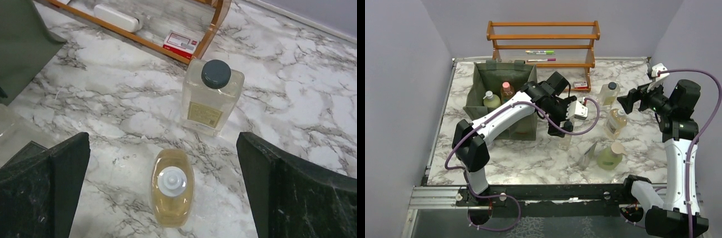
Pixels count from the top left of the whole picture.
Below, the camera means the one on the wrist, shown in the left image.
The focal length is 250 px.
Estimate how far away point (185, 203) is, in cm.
26.4
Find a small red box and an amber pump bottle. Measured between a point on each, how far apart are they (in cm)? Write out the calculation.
Small red box: pixel (180, 43), depth ≈ 51.3 cm
Amber pump bottle: pixel (173, 187), depth ≈ 24.6 cm
Difference across the image ≈ 20.9 cm
Depth difference = 51.3 - 24.6 = 26.7 cm
Distance = √(difference across the image² + depth difference²) = √(20.9² + 26.7²) = 33.9 cm
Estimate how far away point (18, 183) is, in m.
0.080
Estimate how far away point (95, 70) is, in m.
0.511
